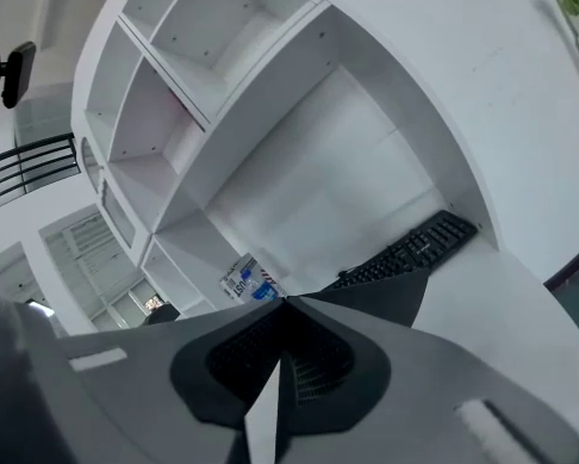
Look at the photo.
Answer this for the image: the spot at pixel x=278, y=66 closer to the camera than the spot at pixel x=433, y=209?
A. Yes
B. No
A

Compute the depth of the spot at pixel x=205, y=82 in camera coordinates.
A. 0.509 meters
B. 0.323 meters
C. 0.205 meters
D. 0.130 meters
B

Camera-to-spot at pixel x=274, y=227 range?
A. 1.238 meters
B. 0.689 meters
C. 0.214 meters
D. 0.384 meters
B

Distance between the spot at pixel x=274, y=227 and the spot at pixel x=205, y=82 please
A. 1.078 meters
B. 2.244 meters
C. 0.518 meters
C

is the spot at pixel x=197, y=167 nearer to camera compared to the spot at pixel x=192, y=185
A. Yes
B. No
A

